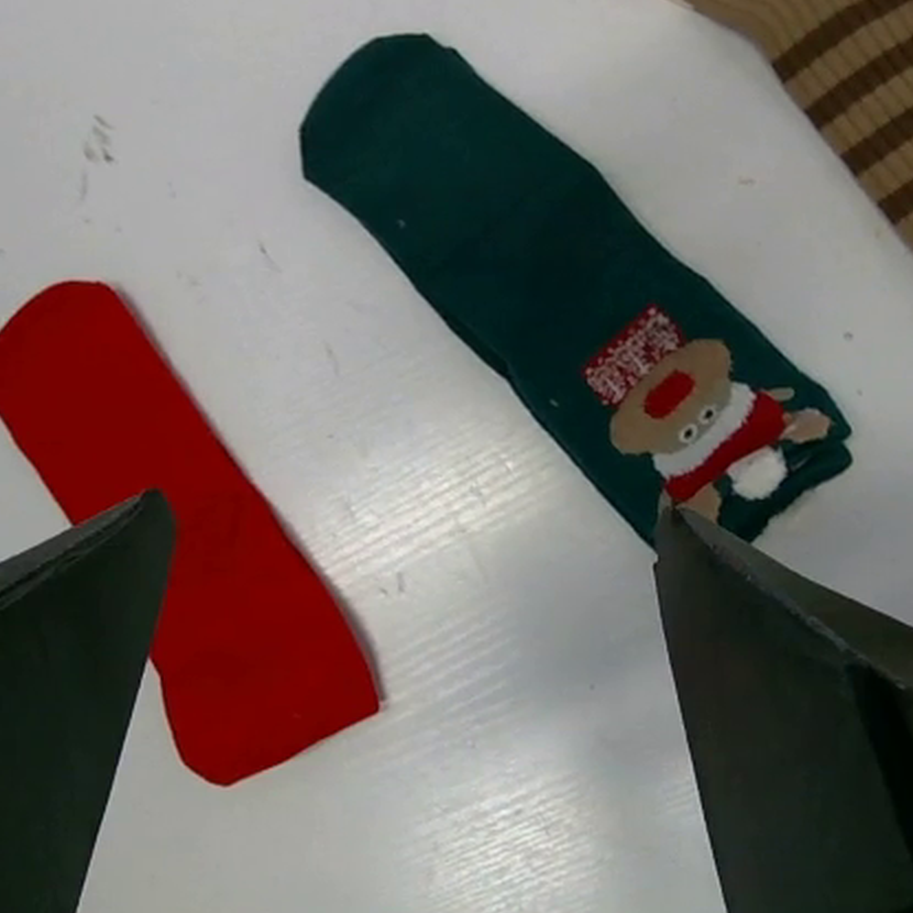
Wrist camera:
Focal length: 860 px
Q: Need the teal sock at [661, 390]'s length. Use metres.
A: approx. 0.260 m
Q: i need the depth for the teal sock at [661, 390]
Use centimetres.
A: approx. 34.0 cm
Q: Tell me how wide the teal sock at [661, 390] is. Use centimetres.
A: approx. 8.2 cm
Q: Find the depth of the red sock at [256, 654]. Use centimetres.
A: approx. 35.5 cm
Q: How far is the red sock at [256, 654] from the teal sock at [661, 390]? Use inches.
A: approx. 7.7 in
